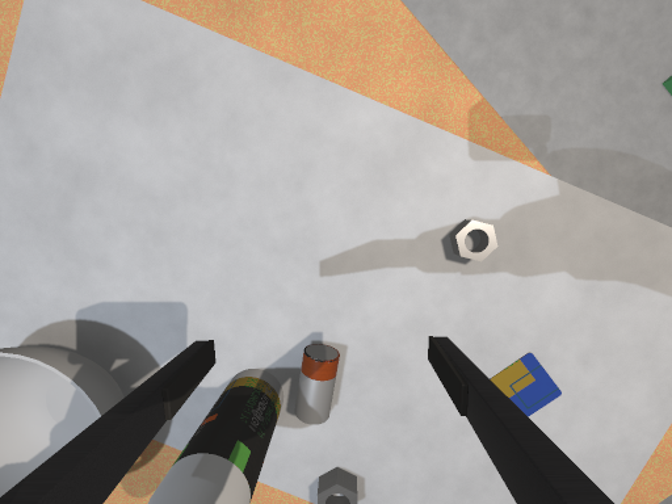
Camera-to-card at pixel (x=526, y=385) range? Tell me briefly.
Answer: Maybe 0.290 meters.
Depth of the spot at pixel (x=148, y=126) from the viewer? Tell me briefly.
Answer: 0.271 meters.
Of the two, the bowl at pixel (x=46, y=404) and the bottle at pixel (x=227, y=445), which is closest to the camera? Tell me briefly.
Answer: Looks like the bottle.
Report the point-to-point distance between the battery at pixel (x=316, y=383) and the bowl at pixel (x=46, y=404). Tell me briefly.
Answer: Approximately 0.282 meters.
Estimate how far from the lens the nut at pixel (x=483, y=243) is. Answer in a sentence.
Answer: I'd say 0.267 meters.
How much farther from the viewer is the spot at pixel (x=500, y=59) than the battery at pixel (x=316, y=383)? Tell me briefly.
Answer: Roughly 0.716 meters.
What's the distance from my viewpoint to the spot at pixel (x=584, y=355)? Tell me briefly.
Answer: Somewhere near 0.285 meters.
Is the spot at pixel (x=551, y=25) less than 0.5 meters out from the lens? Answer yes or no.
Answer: No
